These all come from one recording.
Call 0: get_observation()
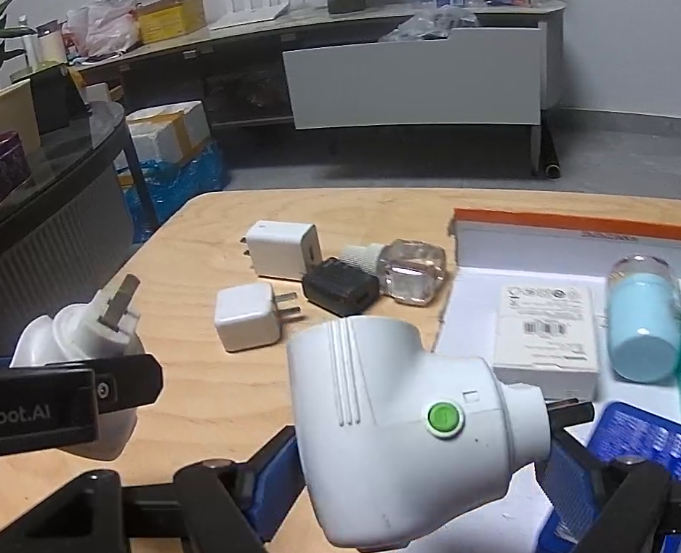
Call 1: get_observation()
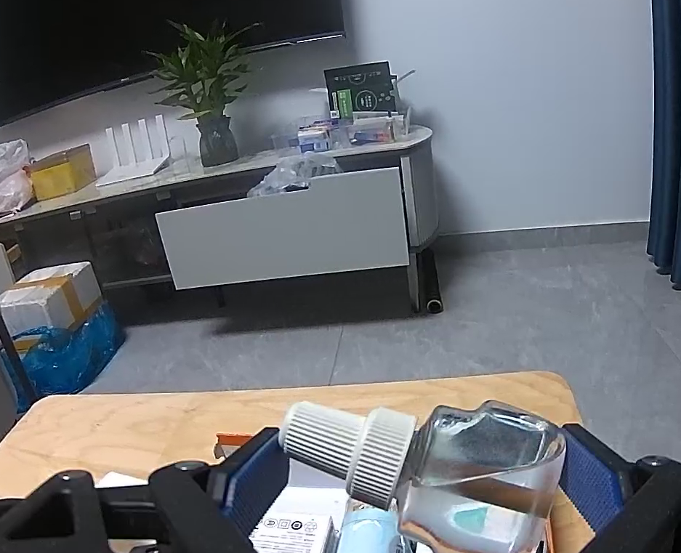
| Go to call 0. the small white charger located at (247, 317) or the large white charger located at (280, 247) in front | the small white charger |
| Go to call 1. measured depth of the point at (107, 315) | 1444 mm |
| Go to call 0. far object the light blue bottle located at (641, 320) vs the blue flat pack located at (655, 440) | the light blue bottle |
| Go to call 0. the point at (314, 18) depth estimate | 1289 mm |
